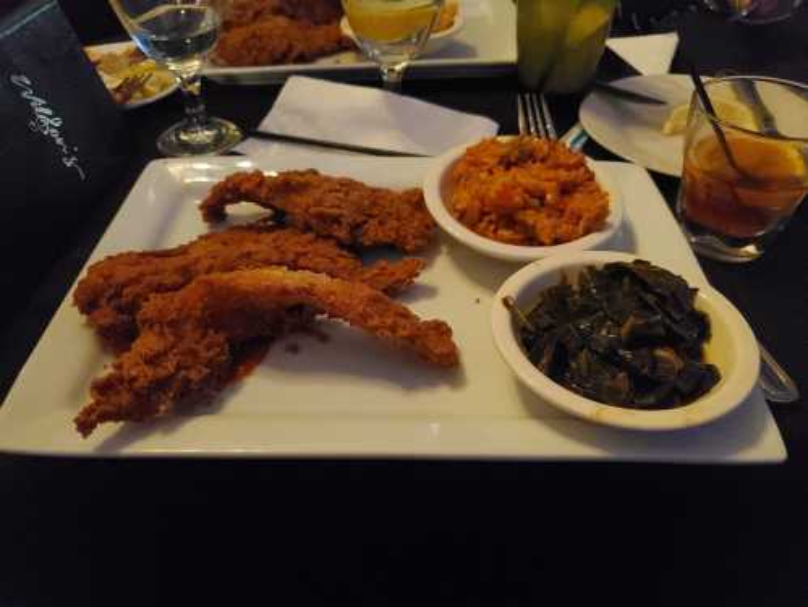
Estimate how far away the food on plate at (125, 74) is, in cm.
56.8
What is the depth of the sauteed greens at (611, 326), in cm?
26.8
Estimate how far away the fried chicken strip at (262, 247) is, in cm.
32.7
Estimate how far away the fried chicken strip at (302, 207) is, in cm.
36.3
